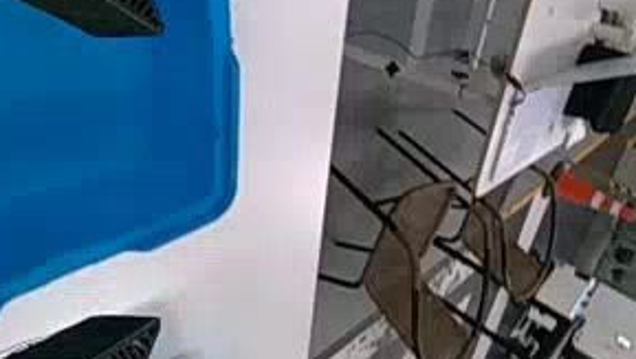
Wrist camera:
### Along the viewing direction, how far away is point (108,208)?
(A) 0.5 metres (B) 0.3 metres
B

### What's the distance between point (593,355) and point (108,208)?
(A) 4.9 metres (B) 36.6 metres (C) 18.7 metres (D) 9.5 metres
D

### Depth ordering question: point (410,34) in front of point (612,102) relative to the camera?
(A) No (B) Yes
A

